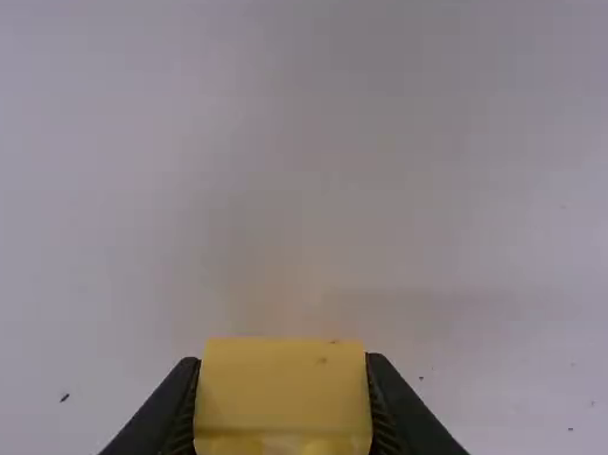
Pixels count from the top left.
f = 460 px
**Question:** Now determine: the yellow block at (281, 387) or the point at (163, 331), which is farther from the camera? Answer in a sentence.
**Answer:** Depth comparison of the yellow block at (281, 387) and the point at (163, 331): the farther is the point at (163, 331).

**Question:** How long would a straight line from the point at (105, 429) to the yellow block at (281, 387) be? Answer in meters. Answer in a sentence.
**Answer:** Measured in 3D, the distance from the point at (105, 429) to the yellow block at (281, 387) is 0.084 meters.

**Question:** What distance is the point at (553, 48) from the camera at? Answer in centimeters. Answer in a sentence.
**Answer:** Relative to the camera, the point at (553, 48) sits at a depth of 9.8 centimeters.

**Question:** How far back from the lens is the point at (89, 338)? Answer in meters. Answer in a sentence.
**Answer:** Measured from the camera, the point at (89, 338) is 0.125 meters away.

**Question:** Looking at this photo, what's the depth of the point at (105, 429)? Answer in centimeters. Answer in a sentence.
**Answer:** The point at (105, 429) appears at a camera distance of 13.7 centimeters.

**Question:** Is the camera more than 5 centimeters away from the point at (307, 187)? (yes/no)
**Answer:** yes

